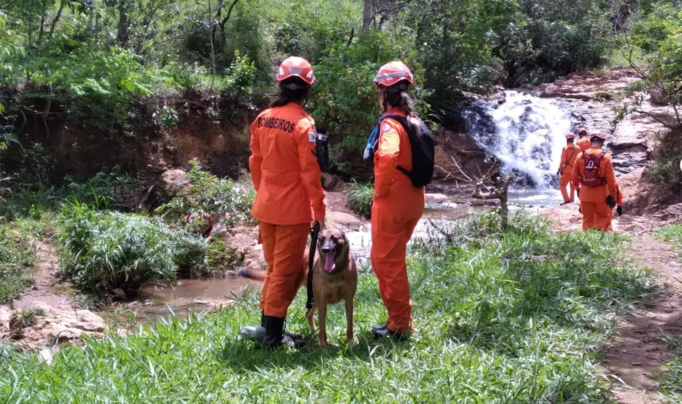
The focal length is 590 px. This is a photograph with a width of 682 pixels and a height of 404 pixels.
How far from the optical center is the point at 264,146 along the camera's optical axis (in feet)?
14.6

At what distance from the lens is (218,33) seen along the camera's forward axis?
58.5 ft

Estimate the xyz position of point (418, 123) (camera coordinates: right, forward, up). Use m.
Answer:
(0.58, 4.42, 0.59)

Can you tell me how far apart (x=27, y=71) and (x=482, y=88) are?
14.8m

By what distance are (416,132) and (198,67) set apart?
12931mm

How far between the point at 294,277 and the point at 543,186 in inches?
551

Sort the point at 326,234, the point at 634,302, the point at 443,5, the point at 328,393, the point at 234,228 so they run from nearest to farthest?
the point at 328,393, the point at 326,234, the point at 634,302, the point at 234,228, the point at 443,5

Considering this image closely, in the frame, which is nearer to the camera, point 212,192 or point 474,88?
point 212,192

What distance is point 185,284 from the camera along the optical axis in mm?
8945

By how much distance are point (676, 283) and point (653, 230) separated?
4.46 metres

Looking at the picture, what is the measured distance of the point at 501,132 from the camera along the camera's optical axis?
1864 centimetres

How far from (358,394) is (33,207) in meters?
8.97

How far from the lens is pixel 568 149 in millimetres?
13602

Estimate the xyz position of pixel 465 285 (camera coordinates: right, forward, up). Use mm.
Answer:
(1201, 5656, -806)

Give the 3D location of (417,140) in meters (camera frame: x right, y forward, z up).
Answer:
(0.57, 4.35, 0.46)

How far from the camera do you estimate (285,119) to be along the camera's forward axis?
14.2ft

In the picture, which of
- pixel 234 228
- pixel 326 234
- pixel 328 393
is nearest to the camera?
pixel 328 393

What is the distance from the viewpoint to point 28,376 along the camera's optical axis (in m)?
3.94

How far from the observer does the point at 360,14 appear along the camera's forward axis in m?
23.0

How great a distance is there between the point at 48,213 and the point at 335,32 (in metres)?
11.4

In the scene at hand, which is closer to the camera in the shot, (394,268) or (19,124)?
(394,268)

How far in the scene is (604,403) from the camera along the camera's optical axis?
3422mm

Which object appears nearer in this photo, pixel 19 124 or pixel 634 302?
pixel 634 302
